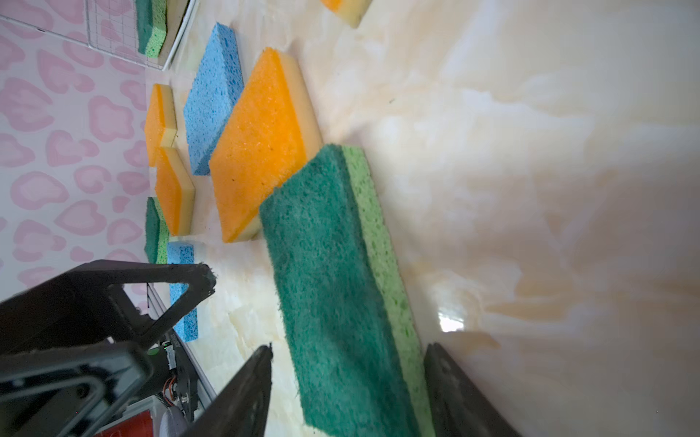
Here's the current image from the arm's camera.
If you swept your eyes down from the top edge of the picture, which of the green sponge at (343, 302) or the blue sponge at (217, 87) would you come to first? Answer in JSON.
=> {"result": "the blue sponge"}
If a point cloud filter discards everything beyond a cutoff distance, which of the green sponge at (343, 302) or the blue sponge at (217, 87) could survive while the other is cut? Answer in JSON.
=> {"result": "the green sponge"}
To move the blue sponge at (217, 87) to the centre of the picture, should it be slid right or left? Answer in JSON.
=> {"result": "right"}
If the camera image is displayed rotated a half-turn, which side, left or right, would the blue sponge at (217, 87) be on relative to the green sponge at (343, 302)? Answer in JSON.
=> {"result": "right"}
